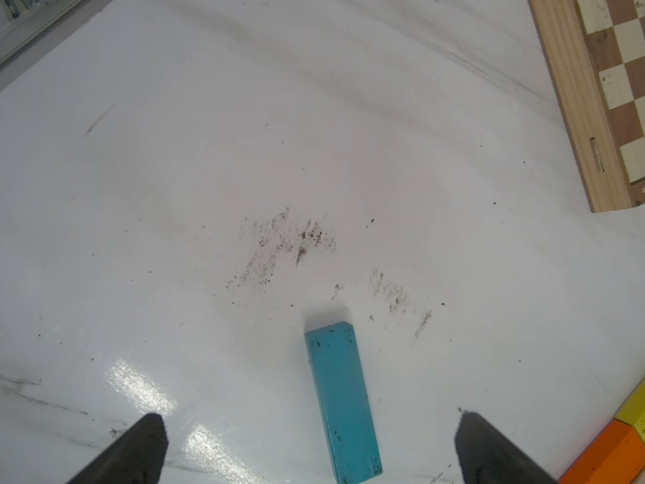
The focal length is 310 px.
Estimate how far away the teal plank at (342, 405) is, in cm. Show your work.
True size: about 3.0 cm
Edges: (320, 410), (368, 400)
Apparent size = sqrt((368 - 320)^2 + (410 - 400)^2) = 49 px
Distance = focal length * true size / apparent size = 310 * 3.0 / 49 = 19.0 cm
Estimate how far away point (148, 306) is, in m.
0.180
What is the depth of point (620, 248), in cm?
25.2
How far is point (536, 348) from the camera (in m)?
0.233
